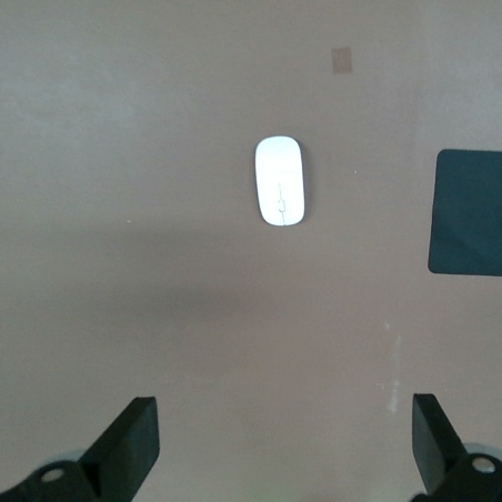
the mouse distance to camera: 542 millimetres
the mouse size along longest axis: 114 millimetres
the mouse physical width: 58 millimetres
